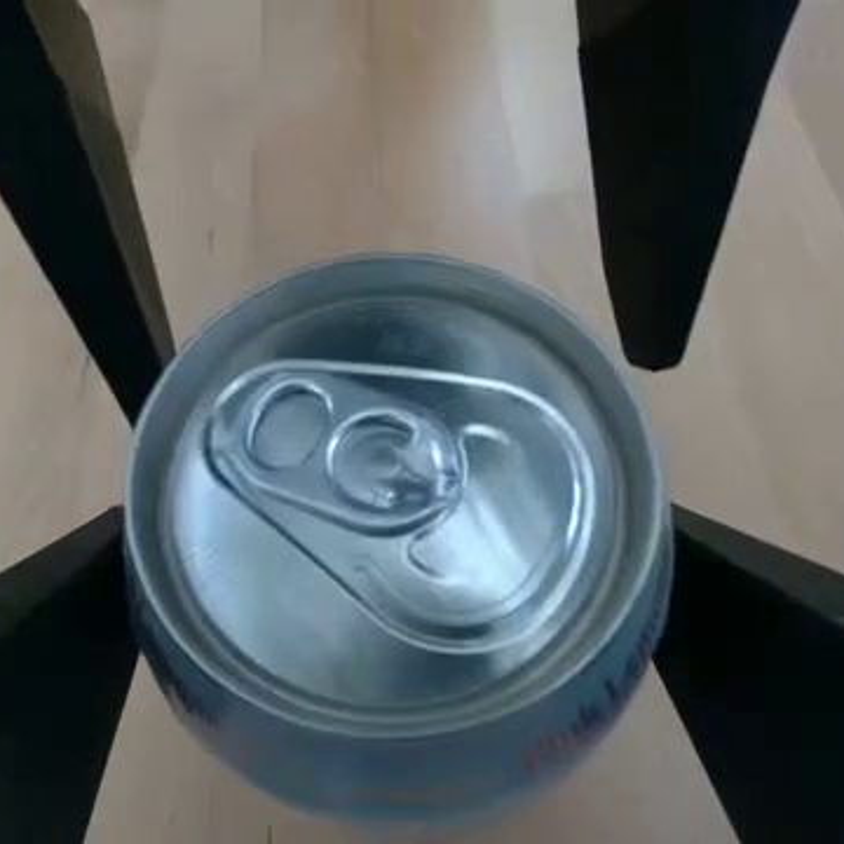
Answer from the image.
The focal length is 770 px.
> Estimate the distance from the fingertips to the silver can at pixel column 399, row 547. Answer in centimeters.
2.9 centimeters
